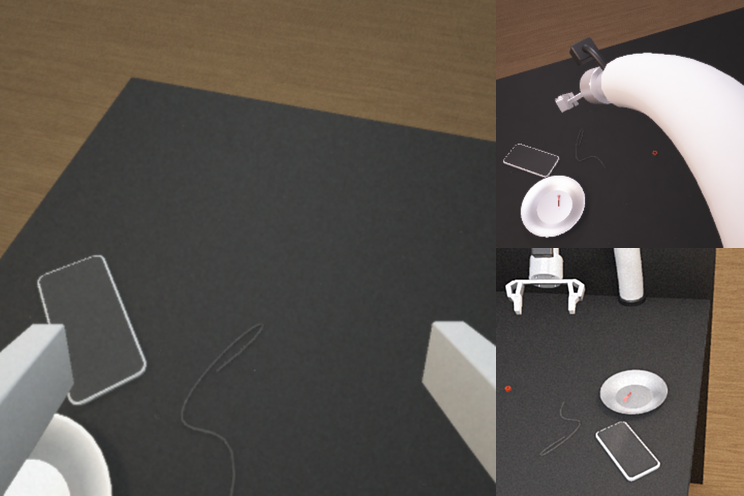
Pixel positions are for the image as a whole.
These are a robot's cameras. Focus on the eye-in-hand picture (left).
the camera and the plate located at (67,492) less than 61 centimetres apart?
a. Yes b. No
a. Yes
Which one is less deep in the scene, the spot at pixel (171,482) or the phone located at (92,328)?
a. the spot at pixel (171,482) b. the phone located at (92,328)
a. the spot at pixel (171,482)
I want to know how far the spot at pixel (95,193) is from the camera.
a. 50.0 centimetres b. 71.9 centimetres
a. 50.0 centimetres
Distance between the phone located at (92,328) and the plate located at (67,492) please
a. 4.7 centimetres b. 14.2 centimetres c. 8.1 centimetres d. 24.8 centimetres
b. 14.2 centimetres
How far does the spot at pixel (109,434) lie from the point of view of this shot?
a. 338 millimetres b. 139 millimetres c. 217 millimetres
a. 338 millimetres
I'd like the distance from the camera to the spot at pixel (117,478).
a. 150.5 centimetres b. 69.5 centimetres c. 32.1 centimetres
c. 32.1 centimetres
